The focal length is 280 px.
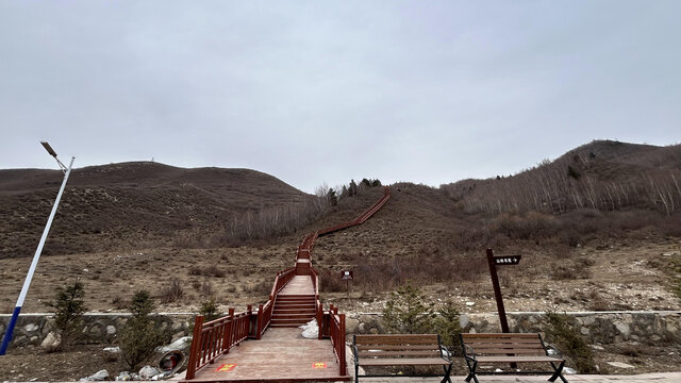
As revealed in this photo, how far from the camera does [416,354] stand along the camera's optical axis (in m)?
5.95

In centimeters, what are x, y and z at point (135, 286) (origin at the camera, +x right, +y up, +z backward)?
(-1235, -574, -1677)

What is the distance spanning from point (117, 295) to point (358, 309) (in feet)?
42.2

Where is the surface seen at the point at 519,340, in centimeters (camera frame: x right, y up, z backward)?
(419, -349, -650)

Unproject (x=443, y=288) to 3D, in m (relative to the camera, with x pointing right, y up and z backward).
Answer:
(5.25, -4.98, -14.23)

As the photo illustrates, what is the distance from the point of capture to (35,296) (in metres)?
14.4

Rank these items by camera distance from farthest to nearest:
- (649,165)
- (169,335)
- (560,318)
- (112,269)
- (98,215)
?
(649,165) > (98,215) > (112,269) > (169,335) > (560,318)

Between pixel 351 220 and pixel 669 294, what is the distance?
34320 millimetres

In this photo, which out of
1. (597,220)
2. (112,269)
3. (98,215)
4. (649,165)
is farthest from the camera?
(649,165)

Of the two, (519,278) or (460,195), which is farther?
(460,195)

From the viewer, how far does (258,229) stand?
45.1 metres

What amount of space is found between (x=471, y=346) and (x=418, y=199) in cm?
5455

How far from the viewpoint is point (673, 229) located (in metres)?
23.5

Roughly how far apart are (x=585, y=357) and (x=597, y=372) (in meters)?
0.50

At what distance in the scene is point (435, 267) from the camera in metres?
18.4

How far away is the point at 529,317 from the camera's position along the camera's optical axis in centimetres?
1043

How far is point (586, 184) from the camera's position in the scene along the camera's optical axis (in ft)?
164

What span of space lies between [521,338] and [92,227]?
2163 inches

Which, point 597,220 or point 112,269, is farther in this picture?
point 597,220

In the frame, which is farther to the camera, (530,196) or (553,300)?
(530,196)

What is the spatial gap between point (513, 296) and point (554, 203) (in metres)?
44.4

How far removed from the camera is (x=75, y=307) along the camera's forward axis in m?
10.4

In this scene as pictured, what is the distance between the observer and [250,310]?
9734 millimetres
